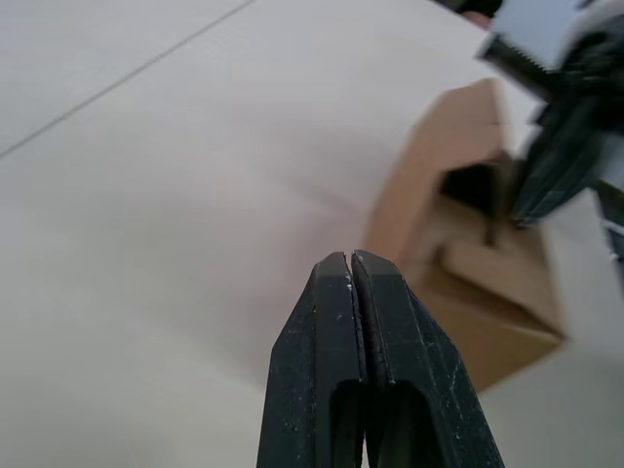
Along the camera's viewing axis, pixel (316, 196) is 9.2 in out.
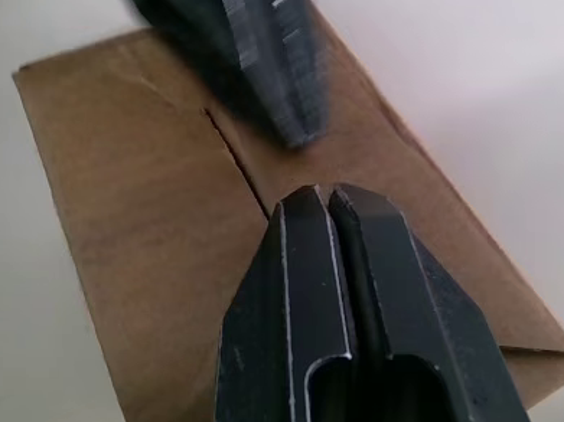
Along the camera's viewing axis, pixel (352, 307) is 2.7 in out.
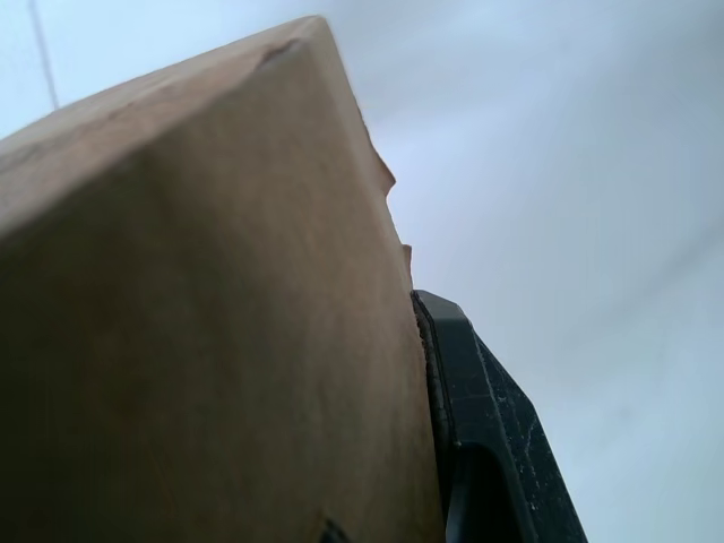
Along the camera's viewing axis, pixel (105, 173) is 1.7 in out.
